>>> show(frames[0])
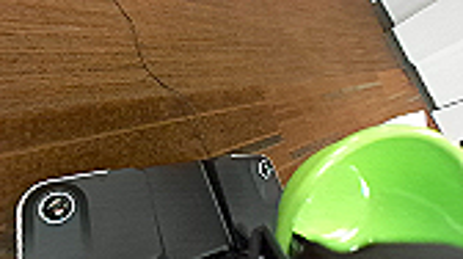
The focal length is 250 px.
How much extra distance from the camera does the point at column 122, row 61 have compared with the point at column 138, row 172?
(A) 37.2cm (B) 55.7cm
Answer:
(A) 37.2cm
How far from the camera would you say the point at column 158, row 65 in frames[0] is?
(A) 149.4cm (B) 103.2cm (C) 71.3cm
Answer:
(B) 103.2cm
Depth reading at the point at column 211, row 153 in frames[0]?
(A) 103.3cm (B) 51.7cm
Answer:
(A) 103.3cm
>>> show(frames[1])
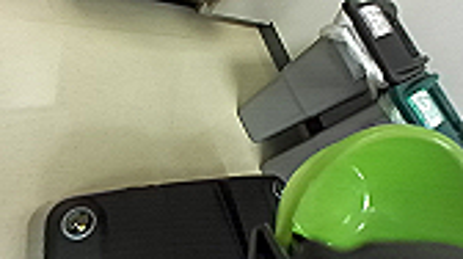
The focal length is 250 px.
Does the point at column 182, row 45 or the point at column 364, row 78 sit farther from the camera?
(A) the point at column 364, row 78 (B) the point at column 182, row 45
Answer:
(B) the point at column 182, row 45
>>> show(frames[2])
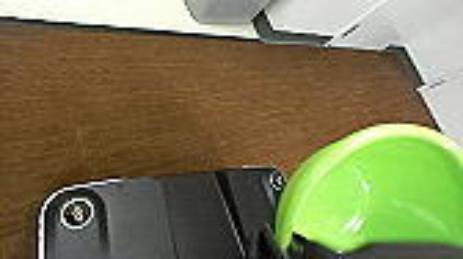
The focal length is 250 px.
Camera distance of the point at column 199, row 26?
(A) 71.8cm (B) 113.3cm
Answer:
(B) 113.3cm
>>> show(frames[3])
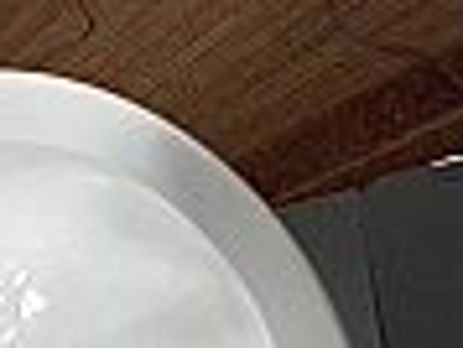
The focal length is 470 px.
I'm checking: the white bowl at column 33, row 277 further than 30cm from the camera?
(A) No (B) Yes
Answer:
(A) No
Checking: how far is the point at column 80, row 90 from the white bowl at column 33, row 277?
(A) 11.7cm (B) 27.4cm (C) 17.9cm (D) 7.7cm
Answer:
(D) 7.7cm
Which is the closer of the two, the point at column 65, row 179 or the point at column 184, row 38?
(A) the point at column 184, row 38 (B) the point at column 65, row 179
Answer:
(B) the point at column 65, row 179
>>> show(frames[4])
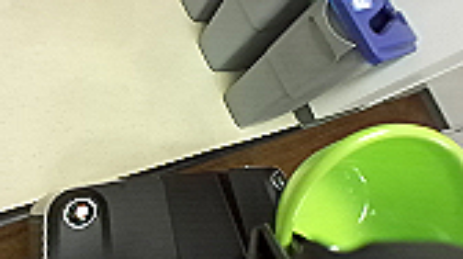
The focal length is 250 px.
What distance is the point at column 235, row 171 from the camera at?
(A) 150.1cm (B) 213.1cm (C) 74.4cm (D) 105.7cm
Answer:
(C) 74.4cm
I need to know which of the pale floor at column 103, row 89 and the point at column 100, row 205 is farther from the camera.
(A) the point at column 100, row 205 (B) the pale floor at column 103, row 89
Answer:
(B) the pale floor at column 103, row 89
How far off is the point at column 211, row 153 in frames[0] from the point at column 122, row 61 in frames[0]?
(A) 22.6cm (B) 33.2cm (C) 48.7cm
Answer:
(C) 48.7cm
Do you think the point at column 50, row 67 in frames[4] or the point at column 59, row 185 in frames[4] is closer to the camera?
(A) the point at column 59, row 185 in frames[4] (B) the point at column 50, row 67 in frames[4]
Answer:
(A) the point at column 59, row 185 in frames[4]
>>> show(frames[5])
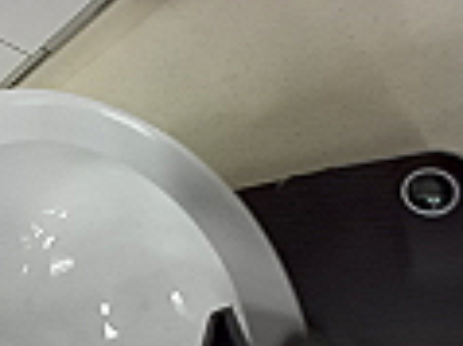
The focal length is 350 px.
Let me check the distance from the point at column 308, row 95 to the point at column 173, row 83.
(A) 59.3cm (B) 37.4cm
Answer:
(B) 37.4cm
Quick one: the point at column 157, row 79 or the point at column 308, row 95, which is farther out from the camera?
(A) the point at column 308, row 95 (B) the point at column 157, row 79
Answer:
(B) the point at column 157, row 79
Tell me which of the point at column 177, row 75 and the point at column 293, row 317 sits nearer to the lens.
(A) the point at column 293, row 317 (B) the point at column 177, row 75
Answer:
(A) the point at column 293, row 317
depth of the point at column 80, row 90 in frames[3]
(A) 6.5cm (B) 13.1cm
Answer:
(B) 13.1cm
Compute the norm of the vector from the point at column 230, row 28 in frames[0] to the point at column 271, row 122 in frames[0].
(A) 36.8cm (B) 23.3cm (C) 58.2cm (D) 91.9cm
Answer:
(C) 58.2cm
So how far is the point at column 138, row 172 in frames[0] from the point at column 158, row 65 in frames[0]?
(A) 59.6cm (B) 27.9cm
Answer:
(A) 59.6cm
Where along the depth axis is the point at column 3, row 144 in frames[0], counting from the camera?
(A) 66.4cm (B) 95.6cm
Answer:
(A) 66.4cm
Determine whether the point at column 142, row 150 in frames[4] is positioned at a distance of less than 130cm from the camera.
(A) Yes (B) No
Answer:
(A) Yes
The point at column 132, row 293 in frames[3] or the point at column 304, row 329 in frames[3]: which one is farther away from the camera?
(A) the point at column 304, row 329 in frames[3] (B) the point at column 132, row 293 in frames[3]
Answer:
(B) the point at column 132, row 293 in frames[3]
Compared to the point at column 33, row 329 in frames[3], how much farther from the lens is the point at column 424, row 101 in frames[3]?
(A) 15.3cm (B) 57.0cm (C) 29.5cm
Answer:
(B) 57.0cm
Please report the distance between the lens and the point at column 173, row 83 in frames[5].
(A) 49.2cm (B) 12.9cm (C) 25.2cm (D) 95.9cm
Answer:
(D) 95.9cm
